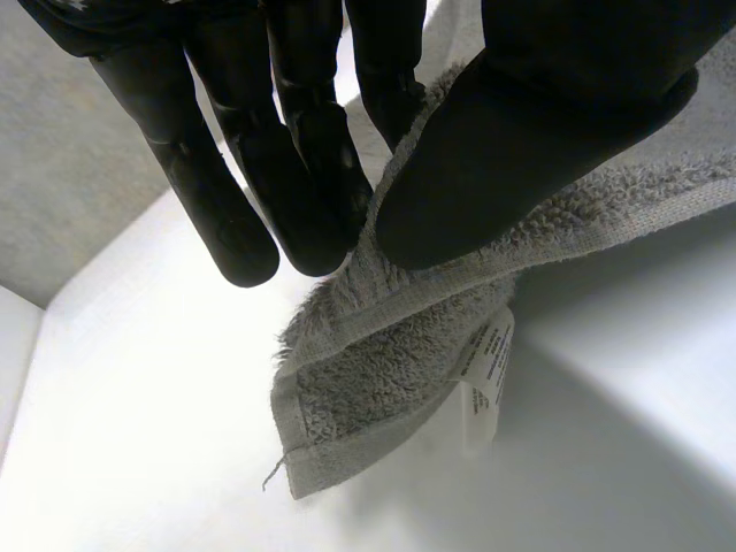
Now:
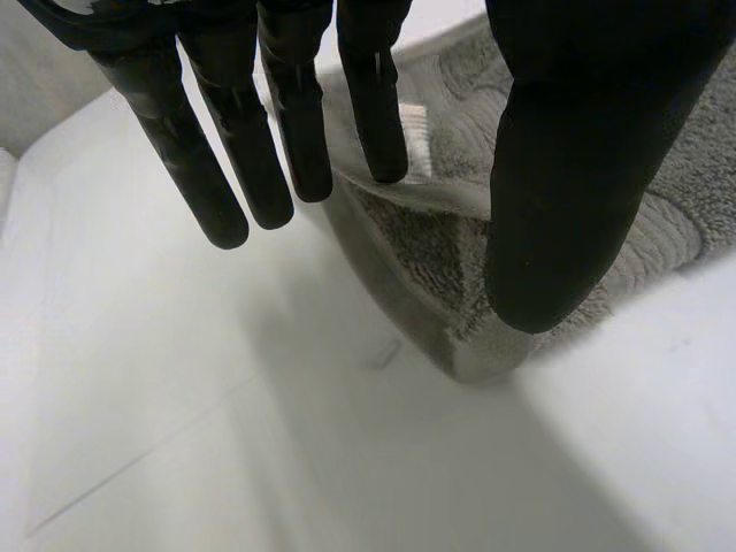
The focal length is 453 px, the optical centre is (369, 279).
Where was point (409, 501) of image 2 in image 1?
out of view
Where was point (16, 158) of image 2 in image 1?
[42, 309]
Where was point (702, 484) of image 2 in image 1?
out of view
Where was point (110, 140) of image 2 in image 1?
[115, 284]
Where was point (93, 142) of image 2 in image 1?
[102, 286]
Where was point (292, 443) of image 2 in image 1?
out of view
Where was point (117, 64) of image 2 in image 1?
on the gripper
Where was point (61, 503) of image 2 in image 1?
out of view
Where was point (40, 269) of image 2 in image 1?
[49, 419]
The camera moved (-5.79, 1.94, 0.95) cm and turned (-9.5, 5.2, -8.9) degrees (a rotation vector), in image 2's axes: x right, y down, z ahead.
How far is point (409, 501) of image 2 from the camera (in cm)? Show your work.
Same point in image 1: out of view, so can't triangulate
Estimated depth ≈ 15.1 cm
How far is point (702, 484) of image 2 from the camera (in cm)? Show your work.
Same point in image 1: out of view, so can't triangulate
Estimated depth ≈ 12.4 cm
